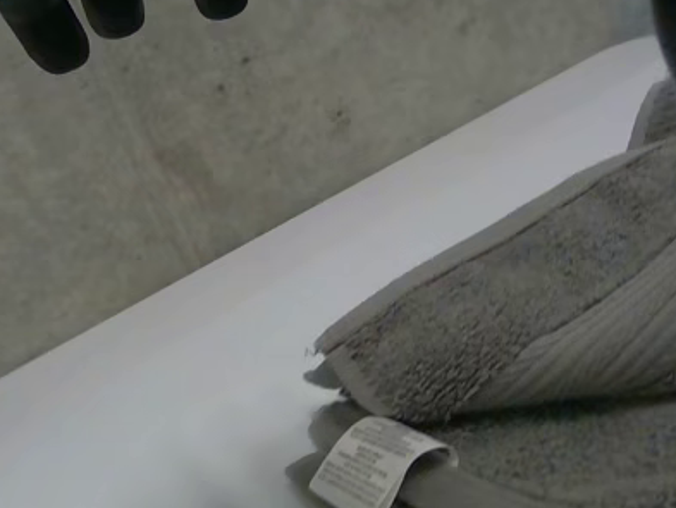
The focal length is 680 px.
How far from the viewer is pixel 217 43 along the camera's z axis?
0.640m

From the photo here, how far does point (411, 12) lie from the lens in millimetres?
716

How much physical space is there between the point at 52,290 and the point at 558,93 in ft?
1.827

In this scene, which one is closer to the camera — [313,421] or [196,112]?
[313,421]

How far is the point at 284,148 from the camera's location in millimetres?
684

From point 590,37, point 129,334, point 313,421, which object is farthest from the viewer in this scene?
point 590,37

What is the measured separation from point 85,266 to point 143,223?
6.7 centimetres

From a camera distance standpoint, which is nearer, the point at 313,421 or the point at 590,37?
the point at 313,421

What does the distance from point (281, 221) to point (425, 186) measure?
0.160 meters

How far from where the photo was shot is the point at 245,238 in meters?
0.679

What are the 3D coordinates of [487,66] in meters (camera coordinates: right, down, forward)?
(0.170, -0.213, 0.764)

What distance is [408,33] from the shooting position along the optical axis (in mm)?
719

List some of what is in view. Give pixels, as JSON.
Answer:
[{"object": "white label", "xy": [370, 470]}]

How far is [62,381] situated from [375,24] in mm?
460

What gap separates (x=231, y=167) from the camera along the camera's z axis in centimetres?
66.5

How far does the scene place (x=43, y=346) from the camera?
62.0 centimetres

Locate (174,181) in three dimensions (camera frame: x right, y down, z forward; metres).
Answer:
(-0.157, -0.070, 0.645)

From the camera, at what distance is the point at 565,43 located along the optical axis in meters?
0.802
